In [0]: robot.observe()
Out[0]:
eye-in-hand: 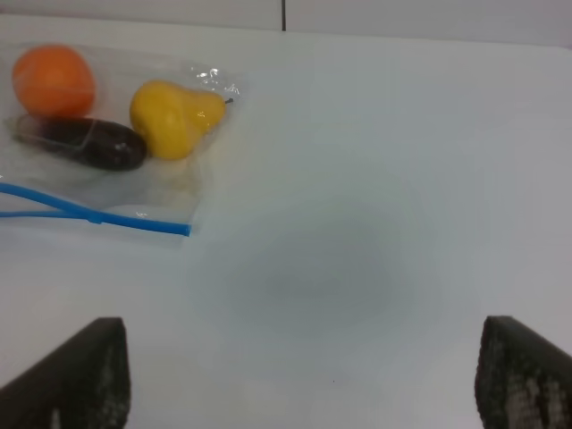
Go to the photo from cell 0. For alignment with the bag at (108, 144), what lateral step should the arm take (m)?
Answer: 0.158 metres to the left
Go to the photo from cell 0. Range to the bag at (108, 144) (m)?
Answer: around 0.514 metres
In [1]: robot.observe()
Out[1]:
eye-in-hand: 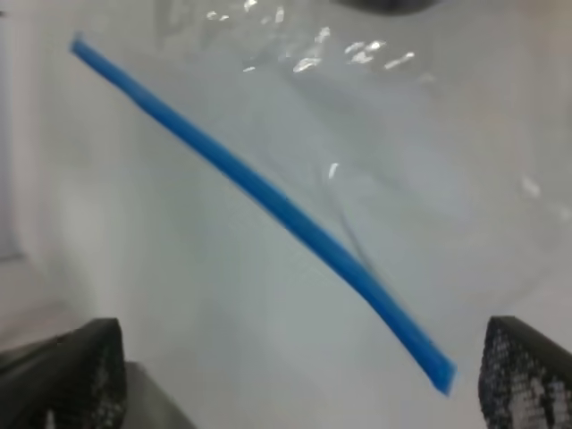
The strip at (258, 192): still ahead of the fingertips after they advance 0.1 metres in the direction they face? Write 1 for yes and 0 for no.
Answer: 1
